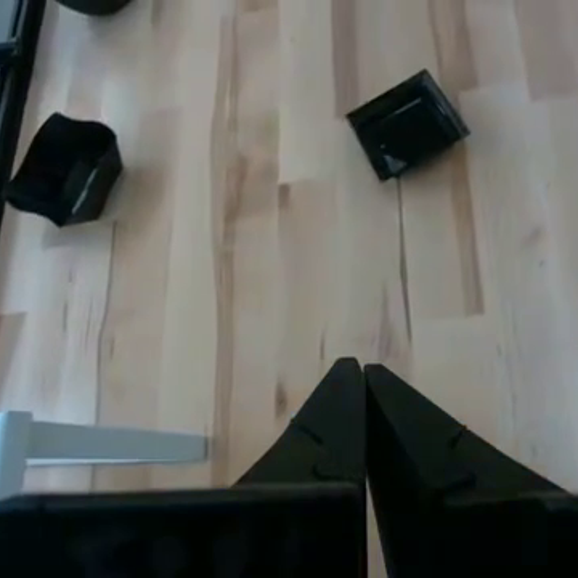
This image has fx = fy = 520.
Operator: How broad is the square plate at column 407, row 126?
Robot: 6.1cm.
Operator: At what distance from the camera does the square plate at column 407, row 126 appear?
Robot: 33.8cm.
